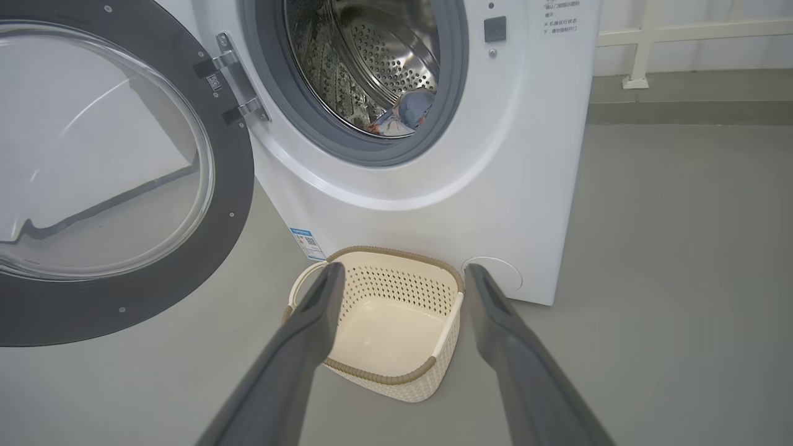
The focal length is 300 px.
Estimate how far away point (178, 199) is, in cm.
43.4
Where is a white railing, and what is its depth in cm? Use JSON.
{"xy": [642, 36], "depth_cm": 75.6}
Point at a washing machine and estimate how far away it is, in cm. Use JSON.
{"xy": [180, 100], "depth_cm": 40.4}
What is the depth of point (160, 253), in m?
0.43
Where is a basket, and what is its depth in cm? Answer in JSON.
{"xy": [398, 330], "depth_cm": 57.2}
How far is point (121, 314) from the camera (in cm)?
41.2
